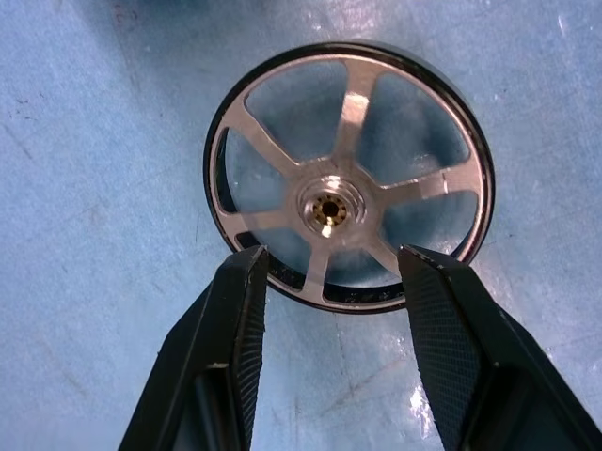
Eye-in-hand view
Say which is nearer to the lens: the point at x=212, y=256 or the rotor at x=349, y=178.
The rotor at x=349, y=178.
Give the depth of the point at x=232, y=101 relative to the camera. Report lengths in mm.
114 mm.
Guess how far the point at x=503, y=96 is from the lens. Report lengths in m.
0.115 m.
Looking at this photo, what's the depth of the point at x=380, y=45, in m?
0.116 m.
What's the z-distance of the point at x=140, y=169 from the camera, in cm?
14.3 cm.
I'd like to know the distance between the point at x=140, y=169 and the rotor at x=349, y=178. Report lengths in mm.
83 mm.
